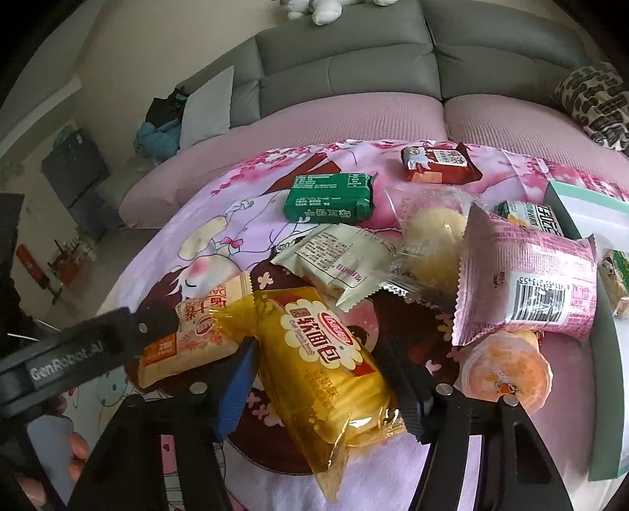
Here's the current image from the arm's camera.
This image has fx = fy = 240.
What depth does the camera see the yellow bread packet at (x=326, y=354) at?
approximately 9.2 centimeters

Can you tell if the pink packet at (x=527, y=283) is closer to the camera than pixel (x=365, y=175)? (Y/N)
Y

Please compute the straight-line distance between the pink packet at (x=527, y=283) and pixel (x=319, y=259).
approximately 12.7 centimeters

Say whether pixel (x=393, y=306) sits closer to the lens than pixel (x=371, y=458) does. (Y/N)
N

I'd like the distance from the camera to pixel (x=284, y=441).
approximately 10.7 centimeters

Which one is closer to the lens, pixel (x=319, y=259) or pixel (x=457, y=245), in this image?
pixel (x=457, y=245)

